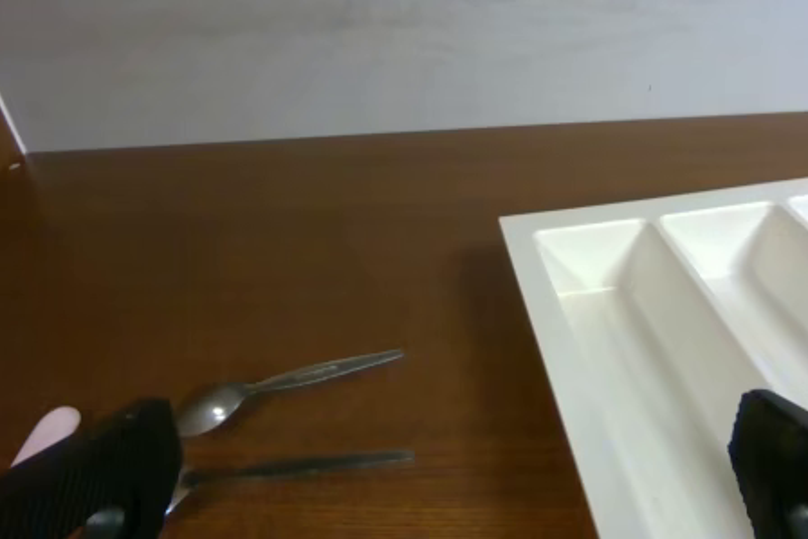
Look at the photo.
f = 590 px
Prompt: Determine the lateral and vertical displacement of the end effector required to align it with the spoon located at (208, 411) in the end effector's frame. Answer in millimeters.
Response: It's 134 millimeters to the left and 157 millimeters down in the gripper's frame.

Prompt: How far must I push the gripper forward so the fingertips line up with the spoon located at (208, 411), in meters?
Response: Still 0.162 meters.

